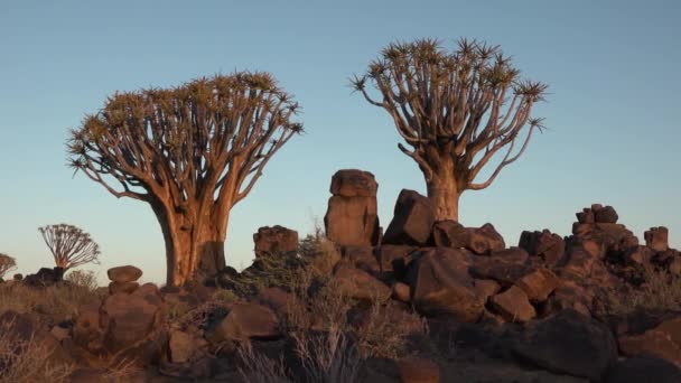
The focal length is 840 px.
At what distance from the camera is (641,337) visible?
952cm

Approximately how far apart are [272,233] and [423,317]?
20.4ft

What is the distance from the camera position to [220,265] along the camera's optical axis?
21.4 m

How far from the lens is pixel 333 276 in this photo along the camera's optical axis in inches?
421

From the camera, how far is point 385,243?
14477mm

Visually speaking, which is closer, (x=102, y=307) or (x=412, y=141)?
(x=102, y=307)

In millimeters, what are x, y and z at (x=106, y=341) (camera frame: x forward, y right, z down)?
(8992, -2486, 1592)

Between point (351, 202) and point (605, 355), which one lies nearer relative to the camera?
point (605, 355)

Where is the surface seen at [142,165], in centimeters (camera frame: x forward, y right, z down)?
(2195, -514, -68)

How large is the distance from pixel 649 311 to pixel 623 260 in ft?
20.3

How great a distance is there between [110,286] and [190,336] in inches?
105

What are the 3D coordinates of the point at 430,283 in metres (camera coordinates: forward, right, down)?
(10.84, 1.16, 1.19)

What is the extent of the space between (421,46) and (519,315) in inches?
500

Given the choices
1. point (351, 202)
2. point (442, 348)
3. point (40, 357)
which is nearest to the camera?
point (40, 357)

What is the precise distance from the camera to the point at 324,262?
12359 mm

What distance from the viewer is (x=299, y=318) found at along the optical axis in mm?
9320

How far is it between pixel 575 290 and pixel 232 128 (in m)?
11.8

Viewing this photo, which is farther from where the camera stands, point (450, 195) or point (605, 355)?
point (450, 195)

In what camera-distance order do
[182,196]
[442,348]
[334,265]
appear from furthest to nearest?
[182,196] > [334,265] > [442,348]

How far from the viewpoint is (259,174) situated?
22.7 m

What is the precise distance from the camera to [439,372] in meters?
7.86

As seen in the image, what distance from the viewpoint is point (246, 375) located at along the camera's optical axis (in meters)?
7.95

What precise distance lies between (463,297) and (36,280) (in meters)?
12.8
